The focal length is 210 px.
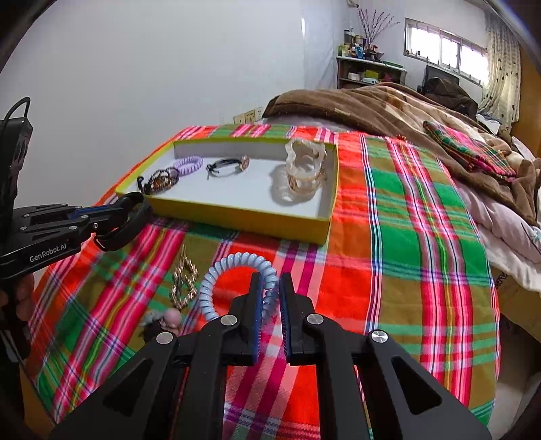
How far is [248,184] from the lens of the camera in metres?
0.255

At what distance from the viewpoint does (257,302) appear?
0.291ft

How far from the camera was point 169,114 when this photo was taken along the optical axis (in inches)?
31.48

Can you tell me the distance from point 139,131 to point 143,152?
106 mm

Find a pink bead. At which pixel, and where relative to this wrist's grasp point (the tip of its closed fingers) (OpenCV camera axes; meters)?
(169, 320), offset (-0.078, 0.036, 0.007)

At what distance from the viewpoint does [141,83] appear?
60.5 centimetres

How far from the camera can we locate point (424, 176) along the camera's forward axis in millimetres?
256

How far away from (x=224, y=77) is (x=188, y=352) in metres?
1.232

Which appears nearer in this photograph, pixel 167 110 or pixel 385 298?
pixel 385 298

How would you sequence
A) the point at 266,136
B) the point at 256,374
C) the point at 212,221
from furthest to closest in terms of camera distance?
1. the point at 266,136
2. the point at 212,221
3. the point at 256,374

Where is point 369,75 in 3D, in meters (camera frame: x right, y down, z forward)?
(1.078, -1.625, 1.607)

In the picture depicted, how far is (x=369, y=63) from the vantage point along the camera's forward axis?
144.1 cm

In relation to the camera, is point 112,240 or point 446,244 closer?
point 112,240

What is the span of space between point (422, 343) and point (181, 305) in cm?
20.1

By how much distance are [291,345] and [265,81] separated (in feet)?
4.800

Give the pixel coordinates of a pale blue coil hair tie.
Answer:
(233, 262)

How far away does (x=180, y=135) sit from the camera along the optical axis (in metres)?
0.408

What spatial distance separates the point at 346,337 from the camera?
2.50 inches

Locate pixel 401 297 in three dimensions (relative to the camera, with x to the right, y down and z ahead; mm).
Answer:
(110, 58, 141)
